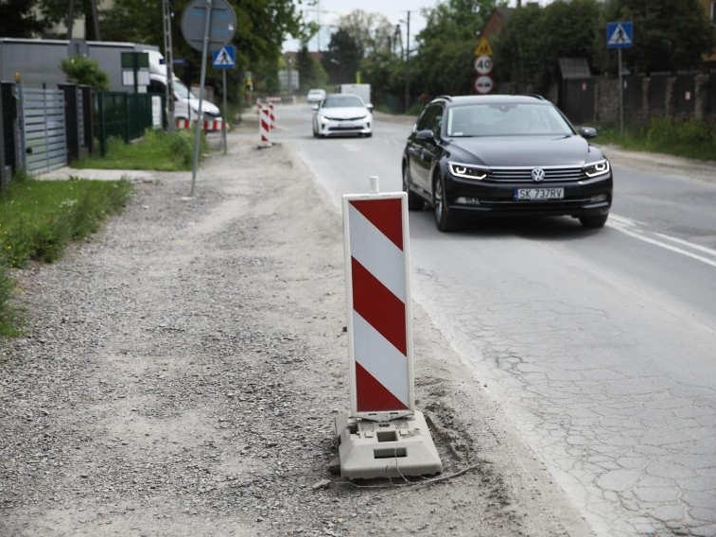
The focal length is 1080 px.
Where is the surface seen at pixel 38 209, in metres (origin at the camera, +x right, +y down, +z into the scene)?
(-3.83, -0.71, 12.87)

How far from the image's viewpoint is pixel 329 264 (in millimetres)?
9866

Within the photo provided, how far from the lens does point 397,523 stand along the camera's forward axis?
4.12 m

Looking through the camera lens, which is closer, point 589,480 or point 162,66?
point 589,480

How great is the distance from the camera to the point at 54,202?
13.8m

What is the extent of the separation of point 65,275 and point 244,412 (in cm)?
457

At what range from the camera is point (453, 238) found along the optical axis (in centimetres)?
1173

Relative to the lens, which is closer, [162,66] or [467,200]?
[467,200]

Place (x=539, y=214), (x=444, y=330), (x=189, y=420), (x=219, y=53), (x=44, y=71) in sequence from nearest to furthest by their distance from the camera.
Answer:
1. (x=189, y=420)
2. (x=444, y=330)
3. (x=539, y=214)
4. (x=219, y=53)
5. (x=44, y=71)

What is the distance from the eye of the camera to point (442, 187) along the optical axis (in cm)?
1211

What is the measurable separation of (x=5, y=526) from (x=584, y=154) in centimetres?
898

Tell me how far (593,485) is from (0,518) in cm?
238

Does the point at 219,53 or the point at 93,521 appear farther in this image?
the point at 219,53

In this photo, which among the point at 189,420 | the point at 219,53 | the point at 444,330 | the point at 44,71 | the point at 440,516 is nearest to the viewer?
the point at 440,516

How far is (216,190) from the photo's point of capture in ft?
59.5

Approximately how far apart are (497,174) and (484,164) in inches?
8.1

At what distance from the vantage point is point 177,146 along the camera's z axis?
24614 millimetres

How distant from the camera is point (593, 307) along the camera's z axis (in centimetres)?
791

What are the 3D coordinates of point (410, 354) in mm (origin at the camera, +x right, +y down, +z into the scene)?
(237, 383, 4822)

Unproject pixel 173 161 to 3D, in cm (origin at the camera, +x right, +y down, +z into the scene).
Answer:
(-399, -232, 2326)

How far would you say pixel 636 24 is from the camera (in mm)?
37439

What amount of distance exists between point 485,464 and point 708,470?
36.6 inches

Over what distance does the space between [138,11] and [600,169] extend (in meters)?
42.0
